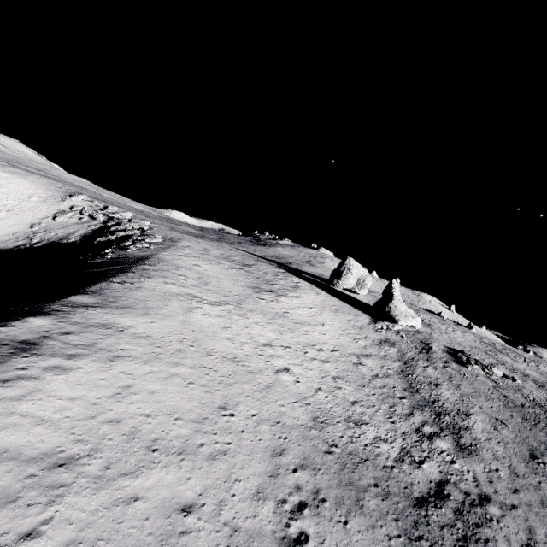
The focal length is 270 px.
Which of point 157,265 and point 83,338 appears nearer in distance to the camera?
point 83,338

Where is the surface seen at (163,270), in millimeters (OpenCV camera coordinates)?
(-11445, -312, 28500)

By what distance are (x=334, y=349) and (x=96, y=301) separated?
70.0 ft

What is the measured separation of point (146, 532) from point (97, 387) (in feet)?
20.3

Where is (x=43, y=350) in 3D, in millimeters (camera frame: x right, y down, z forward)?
(-10541, 3540, 12516)

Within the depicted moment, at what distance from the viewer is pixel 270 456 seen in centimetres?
1305

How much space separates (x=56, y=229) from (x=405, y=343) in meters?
55.2

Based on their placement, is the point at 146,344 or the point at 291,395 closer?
the point at 146,344

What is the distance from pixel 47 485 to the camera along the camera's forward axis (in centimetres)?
794

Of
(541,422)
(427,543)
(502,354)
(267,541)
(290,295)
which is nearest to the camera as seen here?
(267,541)

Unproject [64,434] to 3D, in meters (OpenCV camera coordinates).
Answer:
(-7.24, 5.58, 9.48)

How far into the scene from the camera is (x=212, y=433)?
12.7m

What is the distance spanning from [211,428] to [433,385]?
2380 centimetres

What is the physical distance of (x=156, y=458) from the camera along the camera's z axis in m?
10.3

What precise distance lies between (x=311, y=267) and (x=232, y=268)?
41887 mm

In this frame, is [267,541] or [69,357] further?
[69,357]

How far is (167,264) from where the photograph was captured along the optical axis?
30.5 m

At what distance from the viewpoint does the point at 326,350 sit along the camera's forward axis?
27.1 meters

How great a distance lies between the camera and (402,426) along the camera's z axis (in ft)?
65.9

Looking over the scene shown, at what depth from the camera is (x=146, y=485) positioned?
9.23m

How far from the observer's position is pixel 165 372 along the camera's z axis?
15.0 m

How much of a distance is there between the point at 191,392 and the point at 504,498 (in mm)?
19354

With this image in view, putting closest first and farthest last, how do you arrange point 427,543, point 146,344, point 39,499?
1. point 39,499
2. point 427,543
3. point 146,344
